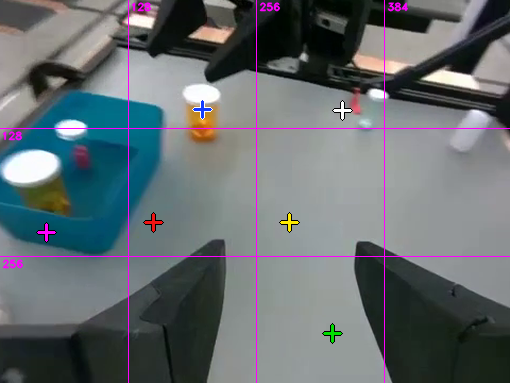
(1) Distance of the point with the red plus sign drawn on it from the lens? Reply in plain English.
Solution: In this image, the depth of the point with the red plus sign drawn on it is roughly 38.2 cm.
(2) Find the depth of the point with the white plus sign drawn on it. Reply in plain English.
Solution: From the viewpoint of this photo, the point with the white plus sign drawn on it is 57.7 cm away.
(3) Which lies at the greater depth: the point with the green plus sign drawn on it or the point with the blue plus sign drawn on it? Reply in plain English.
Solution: Of the point with the green plus sign drawn on it and the point with the blue plus sign drawn on it, the one farther from the camera is the point with the blue plus sign drawn on it.
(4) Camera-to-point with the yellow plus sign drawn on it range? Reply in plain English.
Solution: Along the camera's viewing axis, the point with the yellow plus sign drawn on it is 40.3 cm out.
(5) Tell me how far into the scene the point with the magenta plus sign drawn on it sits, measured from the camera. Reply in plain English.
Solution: Looking through the camera, the point with the magenta plus sign drawn on it is about 32.2 cm away.
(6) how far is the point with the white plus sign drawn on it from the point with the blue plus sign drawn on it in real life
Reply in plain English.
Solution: The vector from the point with the blue plus sign drawn on it to the point with the white plus sign drawn on it has a length of 25.0 cm.
